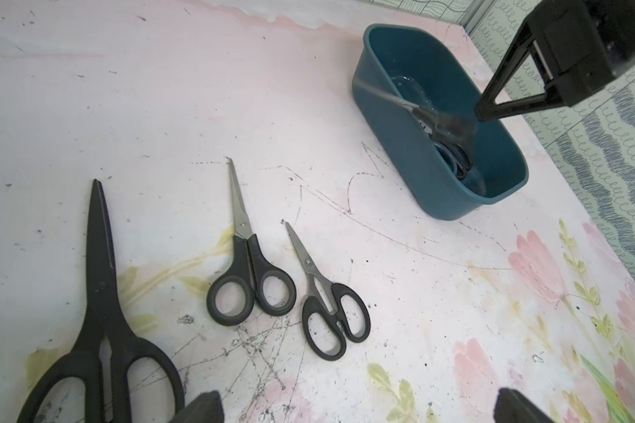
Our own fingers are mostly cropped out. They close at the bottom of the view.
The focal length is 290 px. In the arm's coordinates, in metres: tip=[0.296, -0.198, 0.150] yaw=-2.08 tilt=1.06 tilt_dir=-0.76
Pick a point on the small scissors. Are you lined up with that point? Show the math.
Small scissors: pixel (250, 269)
Spot straight below the gripper: (280, 419)
Gap right in the image ≈ -0.038 m
Gap up in the image ≈ 0.095 m
Image right, in the arm's axes = (cos(yaw), sin(yaw)) = (cos(-2.08), sin(-2.08)) = (-0.487, -0.873)
Image up, in the arm's axes = (-sin(yaw), cos(yaw)) = (0.873, -0.487)
Move = gap right × image right + gap up × image up = -0.038 × (-0.487, -0.873) + 0.095 × (0.873, -0.487) = (0.101, -0.013) m
Goal = tip + move = (0.296, -0.198) + (0.101, -0.013) = (0.397, -0.211) m
Distance to move = √(0.101² + (-0.013)²) = 0.102 m
Lined up (within 0.02 m)? 0.102 ≥ 0.02, so no
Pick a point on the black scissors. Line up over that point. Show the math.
Black scissors: pixel (103, 321)
Spot straight below the gripper: (280, 419)
Gap right in the image ≈ -0.114 m
Gap up in the image ≈ 0.048 m
Image right, in the arm's axes = (cos(yaw), sin(yaw)) = (cos(-2.08), sin(-2.08)) = (-0.487, -0.873)
Image up, in the arm's axes = (-sin(yaw), cos(yaw)) = (0.873, -0.487)
Move = gap right × image right + gap up × image up = -0.114 × (-0.487, -0.873) + 0.048 × (0.873, -0.487) = (0.097, 0.076) m
Goal = tip + move = (0.296, -0.198) + (0.097, 0.076) = (0.393, -0.122) m
Distance to move = √(0.097² + 0.076²) = 0.123 m
Lined up before the move (within 0.02 m)? 0.123 ≥ 0.02, so no
